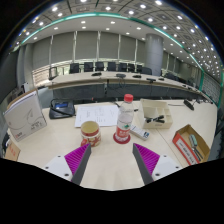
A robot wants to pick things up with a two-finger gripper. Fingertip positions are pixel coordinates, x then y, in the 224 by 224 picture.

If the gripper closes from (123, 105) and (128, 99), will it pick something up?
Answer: Yes

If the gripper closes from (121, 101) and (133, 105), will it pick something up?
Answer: Yes

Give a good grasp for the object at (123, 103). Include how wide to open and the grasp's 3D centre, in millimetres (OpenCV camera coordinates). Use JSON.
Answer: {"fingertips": [[118, 102], [136, 105]], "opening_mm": 66, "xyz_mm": [55, -29, 314]}

